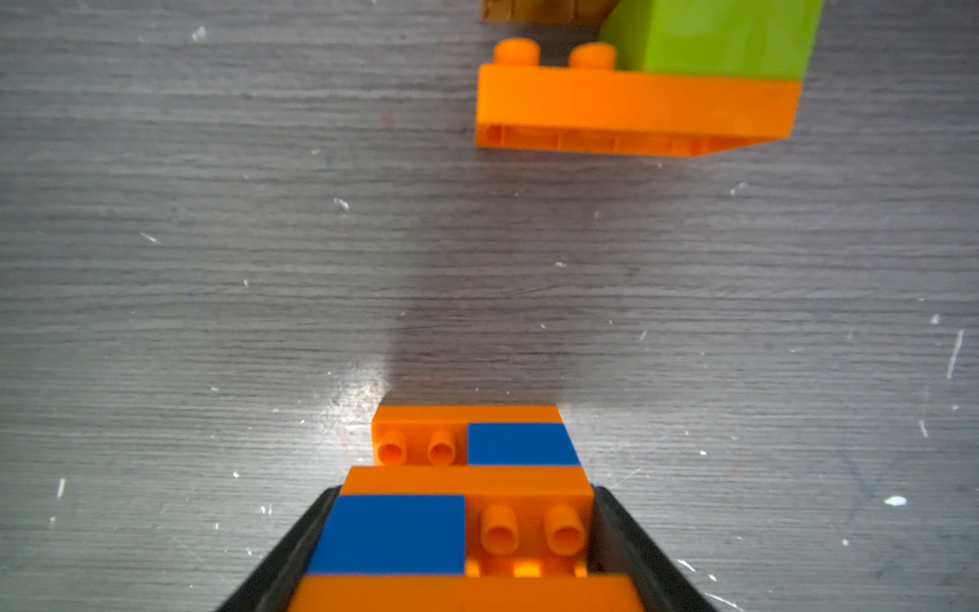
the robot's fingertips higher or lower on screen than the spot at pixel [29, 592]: higher
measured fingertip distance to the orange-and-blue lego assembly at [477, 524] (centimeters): 1.0
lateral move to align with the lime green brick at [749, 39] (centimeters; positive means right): 5.0
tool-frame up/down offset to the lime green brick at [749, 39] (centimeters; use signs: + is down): -10.1
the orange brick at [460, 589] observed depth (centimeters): 6.3
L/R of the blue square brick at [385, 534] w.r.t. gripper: left
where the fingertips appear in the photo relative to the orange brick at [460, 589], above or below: above
